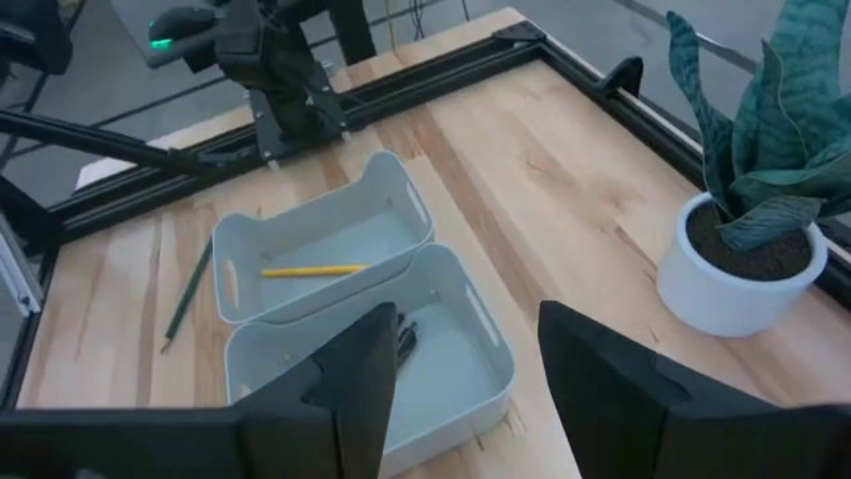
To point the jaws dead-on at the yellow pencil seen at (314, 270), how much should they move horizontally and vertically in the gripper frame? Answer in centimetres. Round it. 13 cm left; 13 cm down.
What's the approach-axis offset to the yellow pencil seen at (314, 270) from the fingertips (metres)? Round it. Roughly 0.33 m.
